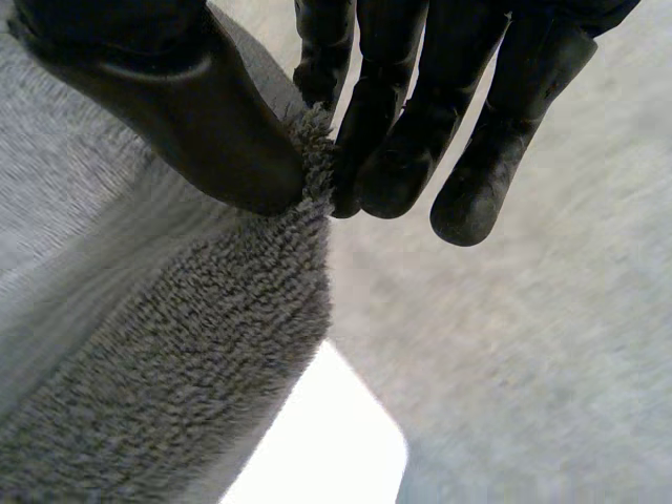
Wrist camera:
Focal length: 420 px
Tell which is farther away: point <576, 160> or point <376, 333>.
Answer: Point <376, 333>
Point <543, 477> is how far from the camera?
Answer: About 68.2 cm
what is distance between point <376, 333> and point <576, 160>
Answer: About 42.1 cm
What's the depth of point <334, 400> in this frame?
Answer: About 67.4 cm
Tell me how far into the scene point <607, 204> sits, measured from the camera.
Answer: About 58.5 cm
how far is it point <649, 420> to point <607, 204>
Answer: About 33.2 cm
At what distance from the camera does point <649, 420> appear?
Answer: About 61.2 cm
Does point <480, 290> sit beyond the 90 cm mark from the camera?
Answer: No
